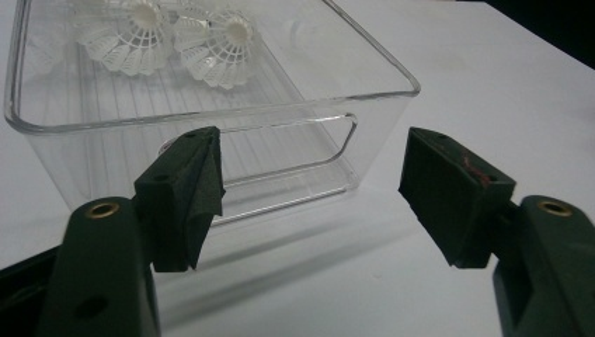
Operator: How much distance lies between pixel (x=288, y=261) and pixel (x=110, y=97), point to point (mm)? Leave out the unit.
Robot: 160
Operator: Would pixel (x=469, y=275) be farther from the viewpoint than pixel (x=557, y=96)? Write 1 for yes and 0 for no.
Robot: 0
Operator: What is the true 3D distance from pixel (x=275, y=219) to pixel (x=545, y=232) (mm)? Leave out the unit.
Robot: 123
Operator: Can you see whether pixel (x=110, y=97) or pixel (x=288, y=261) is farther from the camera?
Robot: pixel (x=110, y=97)
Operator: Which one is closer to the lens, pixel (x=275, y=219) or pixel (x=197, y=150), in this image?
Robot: pixel (x=197, y=150)
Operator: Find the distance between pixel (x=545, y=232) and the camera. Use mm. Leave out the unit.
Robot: 61
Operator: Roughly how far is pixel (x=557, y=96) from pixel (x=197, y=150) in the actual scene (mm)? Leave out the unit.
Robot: 495
